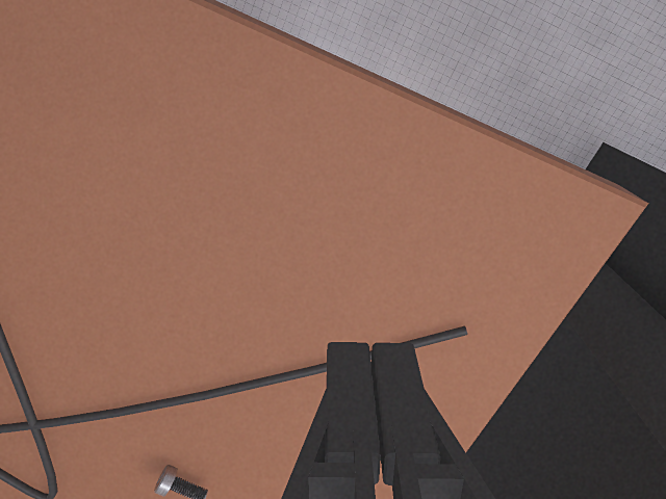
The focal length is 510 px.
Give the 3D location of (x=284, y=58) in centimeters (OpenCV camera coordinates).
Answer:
(-1.8, -7.3, 19.4)

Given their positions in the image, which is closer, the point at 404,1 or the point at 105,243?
the point at 105,243

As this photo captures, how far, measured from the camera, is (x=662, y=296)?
65.0 cm

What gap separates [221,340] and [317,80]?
0.429ft

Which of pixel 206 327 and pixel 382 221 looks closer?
pixel 382 221

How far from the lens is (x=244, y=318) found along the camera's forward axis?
0.243 m

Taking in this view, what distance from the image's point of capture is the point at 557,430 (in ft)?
2.425

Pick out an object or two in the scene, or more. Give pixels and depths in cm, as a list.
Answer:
- bolt (178, 484): 27.8 cm

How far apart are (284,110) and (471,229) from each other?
95 millimetres

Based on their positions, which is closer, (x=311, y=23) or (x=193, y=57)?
(x=193, y=57)

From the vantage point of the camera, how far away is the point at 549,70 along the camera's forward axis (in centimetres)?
84.8

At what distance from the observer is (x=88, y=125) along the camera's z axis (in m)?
0.205

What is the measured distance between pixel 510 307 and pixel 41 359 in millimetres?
231

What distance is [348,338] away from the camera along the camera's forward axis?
0.248 metres

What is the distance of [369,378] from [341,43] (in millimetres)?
812

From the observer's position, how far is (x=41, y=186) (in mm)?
216

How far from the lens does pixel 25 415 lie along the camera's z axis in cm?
26.5

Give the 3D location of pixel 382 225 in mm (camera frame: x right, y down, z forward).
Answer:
(22, -11, 222)
